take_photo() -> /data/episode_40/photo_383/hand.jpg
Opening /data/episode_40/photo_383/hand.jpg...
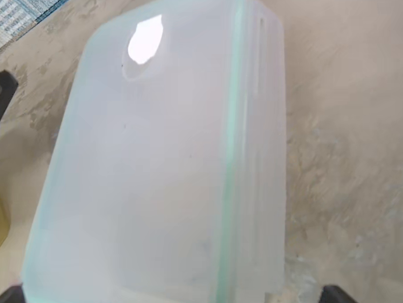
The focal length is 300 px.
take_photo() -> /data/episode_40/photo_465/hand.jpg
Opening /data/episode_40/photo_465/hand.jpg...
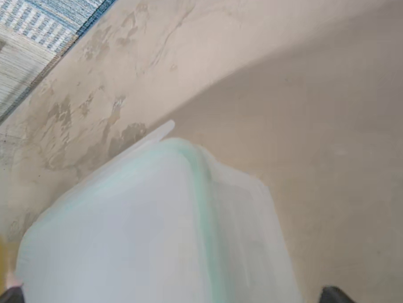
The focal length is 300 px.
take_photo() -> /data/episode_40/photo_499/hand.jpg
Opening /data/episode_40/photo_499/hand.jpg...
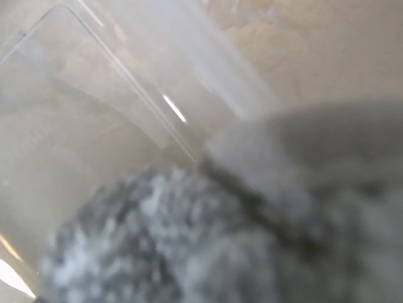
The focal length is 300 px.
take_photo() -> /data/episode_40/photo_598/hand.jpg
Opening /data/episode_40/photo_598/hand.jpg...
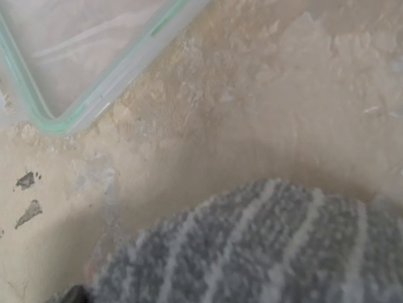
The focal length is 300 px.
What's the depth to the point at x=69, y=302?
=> 8.2 centimetres
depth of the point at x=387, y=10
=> 11.5 centimetres
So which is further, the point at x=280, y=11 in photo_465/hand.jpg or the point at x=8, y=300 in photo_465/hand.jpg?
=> The point at x=280, y=11 in photo_465/hand.jpg
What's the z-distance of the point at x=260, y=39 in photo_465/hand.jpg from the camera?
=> 20.8 centimetres
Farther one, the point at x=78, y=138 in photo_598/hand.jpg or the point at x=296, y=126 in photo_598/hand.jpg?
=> The point at x=78, y=138 in photo_598/hand.jpg
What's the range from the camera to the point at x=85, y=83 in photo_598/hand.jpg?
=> 15.8 centimetres
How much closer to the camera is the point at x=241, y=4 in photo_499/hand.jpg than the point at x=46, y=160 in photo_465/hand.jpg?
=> 30.9 centimetres
